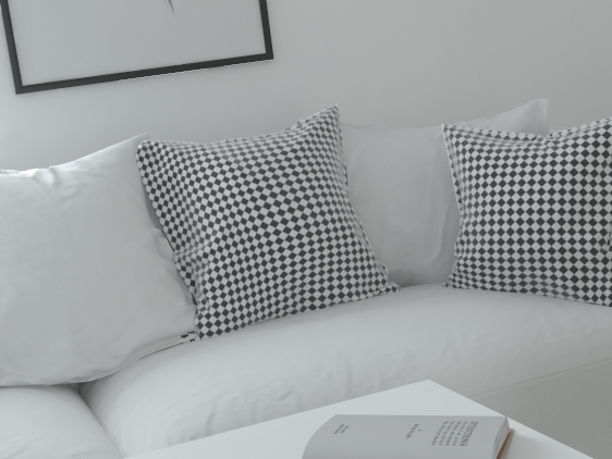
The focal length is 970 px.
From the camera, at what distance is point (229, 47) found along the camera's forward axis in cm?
267

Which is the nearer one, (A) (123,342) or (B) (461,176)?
(A) (123,342)

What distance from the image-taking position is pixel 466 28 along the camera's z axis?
117 inches

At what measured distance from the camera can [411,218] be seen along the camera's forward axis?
7.70 feet

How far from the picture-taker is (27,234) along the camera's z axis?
6.63ft

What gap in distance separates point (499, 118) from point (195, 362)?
992 millimetres

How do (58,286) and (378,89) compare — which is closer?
(58,286)

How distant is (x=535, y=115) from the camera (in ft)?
7.77

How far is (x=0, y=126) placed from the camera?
245 cm

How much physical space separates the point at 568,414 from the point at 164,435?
2.59 ft

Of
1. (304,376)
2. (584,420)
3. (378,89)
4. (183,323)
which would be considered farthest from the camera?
(378,89)

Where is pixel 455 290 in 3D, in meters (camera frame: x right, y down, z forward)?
(0.34, 0.14, 2.23)

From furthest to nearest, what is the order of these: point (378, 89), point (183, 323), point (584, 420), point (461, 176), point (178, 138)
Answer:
point (378, 89) → point (178, 138) → point (461, 176) → point (183, 323) → point (584, 420)

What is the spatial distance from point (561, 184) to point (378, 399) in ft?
2.87

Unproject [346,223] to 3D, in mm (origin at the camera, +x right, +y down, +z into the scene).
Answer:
(92, -14, 2228)

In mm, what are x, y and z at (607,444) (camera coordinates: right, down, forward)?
(593, 426, 1952)

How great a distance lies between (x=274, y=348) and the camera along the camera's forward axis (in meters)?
1.93

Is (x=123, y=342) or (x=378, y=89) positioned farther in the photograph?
(x=378, y=89)

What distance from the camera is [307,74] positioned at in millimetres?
2779

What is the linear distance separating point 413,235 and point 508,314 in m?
0.40

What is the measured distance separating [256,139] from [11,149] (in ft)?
2.20

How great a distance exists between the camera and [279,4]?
272 centimetres

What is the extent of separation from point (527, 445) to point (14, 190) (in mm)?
1310
